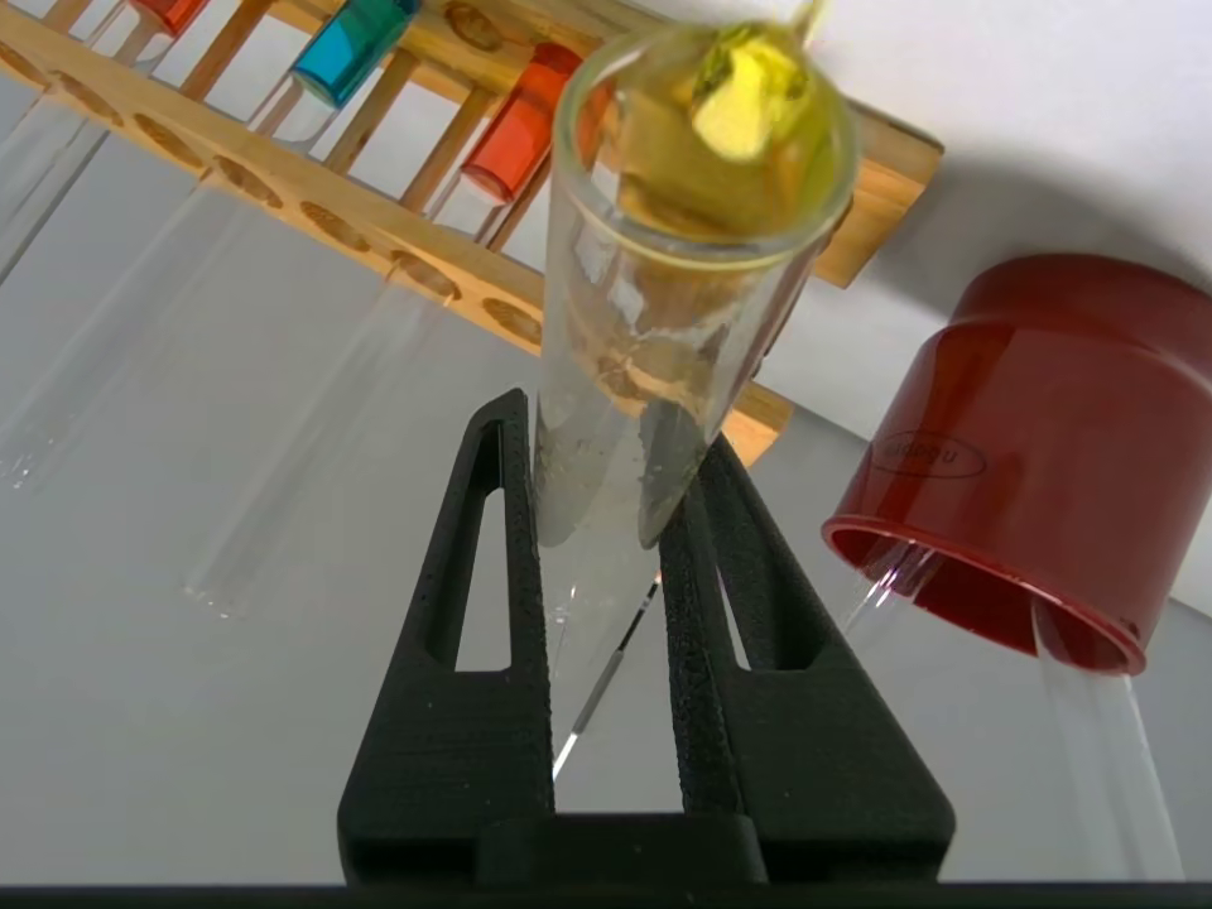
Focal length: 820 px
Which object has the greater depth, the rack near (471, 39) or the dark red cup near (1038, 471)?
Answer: The rack is the more distant one.
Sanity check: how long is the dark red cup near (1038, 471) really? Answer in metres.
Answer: I'd put the dark red cup near (1038, 471) at 0.115 m.
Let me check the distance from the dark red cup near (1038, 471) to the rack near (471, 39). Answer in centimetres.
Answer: The distance is about 19.6 cm.
